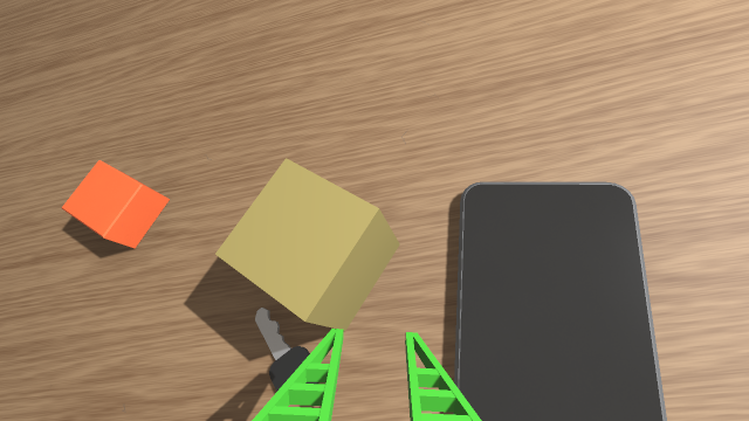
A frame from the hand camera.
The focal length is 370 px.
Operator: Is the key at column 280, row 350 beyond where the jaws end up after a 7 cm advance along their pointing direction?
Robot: no
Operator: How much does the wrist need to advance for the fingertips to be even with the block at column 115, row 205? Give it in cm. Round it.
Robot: 9 cm
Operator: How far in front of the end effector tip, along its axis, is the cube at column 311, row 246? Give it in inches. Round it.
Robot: 1 in
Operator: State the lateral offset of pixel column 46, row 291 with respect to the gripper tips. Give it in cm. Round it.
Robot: left 19 cm
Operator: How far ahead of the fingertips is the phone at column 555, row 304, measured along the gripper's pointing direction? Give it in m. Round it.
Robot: 0.03 m
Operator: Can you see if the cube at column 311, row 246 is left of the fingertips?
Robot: yes
